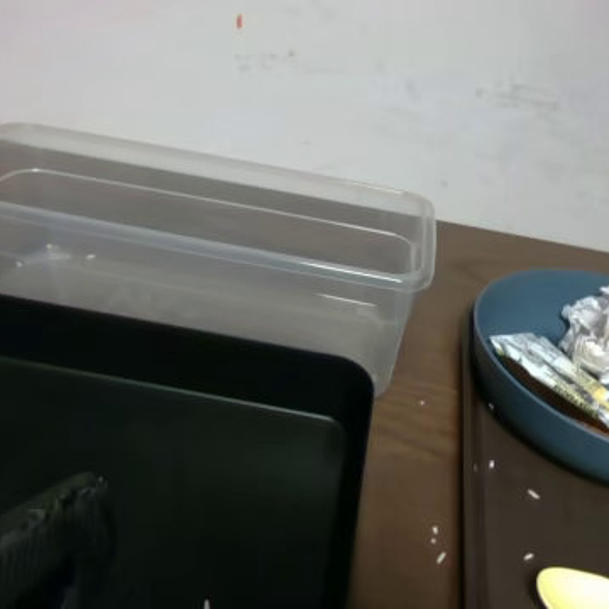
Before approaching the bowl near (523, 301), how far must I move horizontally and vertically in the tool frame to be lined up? Right by 4.7 inches, then down by 4.5 inches
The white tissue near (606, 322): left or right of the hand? Right
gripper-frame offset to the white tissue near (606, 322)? Right by 6.4 inches, then down by 4.1 inches, then forward by 10.4 inches
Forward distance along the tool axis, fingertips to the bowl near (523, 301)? 12.5 inches
